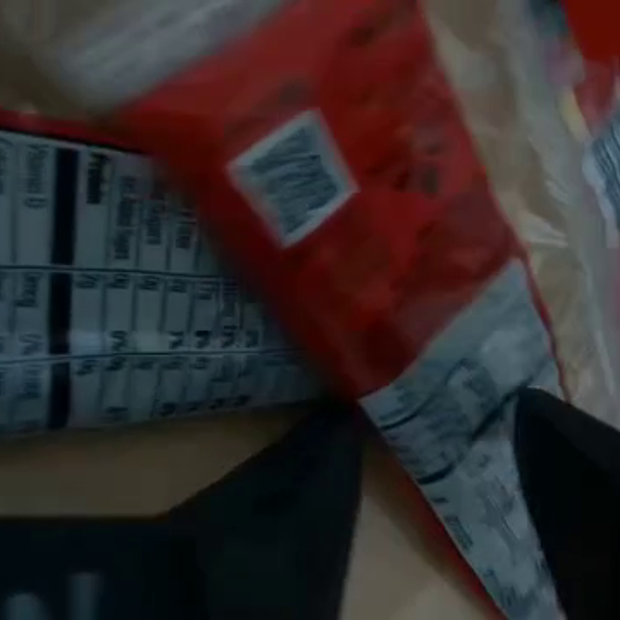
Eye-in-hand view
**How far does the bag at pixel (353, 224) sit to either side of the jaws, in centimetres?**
1.6 centimetres to the left

